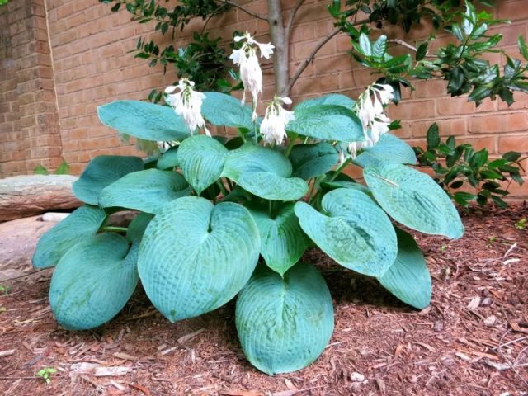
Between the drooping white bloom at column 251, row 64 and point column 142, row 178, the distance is forty-four centimetres.
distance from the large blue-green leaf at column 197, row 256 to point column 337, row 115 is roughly fifty-six centimetres
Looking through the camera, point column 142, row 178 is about one hundred forty-five centimetres away.
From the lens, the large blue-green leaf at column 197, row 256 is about one hundred fifteen centimetres away.
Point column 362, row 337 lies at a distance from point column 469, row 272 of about forty-two centimetres.
